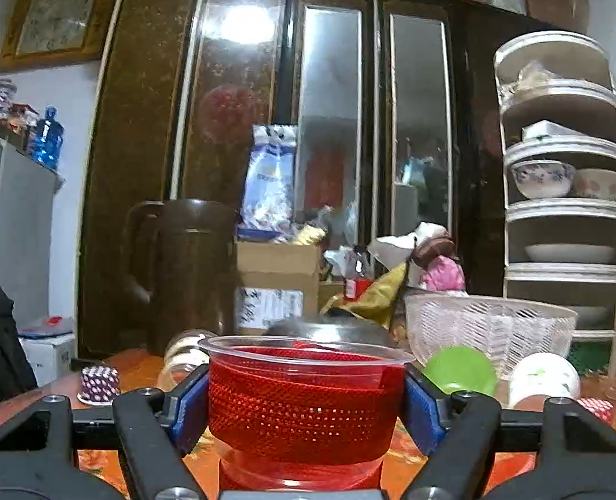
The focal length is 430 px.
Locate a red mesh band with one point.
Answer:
(303,408)

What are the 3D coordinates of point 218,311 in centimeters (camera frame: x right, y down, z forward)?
(-14.5, 9.9, 67.9)

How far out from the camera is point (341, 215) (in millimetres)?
1364

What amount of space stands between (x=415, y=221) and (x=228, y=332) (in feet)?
2.896

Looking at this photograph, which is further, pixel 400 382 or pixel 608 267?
pixel 608 267

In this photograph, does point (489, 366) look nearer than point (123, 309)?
Yes

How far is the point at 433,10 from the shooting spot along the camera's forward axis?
4.686 feet

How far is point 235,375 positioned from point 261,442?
1.9 cm

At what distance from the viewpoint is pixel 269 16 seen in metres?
1.376

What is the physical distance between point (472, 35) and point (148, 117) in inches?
48.29

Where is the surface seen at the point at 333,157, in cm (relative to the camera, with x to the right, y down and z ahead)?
(8.2, -30.0, 137.1)

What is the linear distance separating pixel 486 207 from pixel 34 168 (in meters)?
1.773

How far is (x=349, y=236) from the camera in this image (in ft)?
4.493

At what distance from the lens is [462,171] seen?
4.565 feet

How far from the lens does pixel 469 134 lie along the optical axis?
1396 mm

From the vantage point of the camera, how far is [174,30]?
133.1 cm

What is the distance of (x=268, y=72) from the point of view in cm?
136.3

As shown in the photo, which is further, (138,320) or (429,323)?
(138,320)
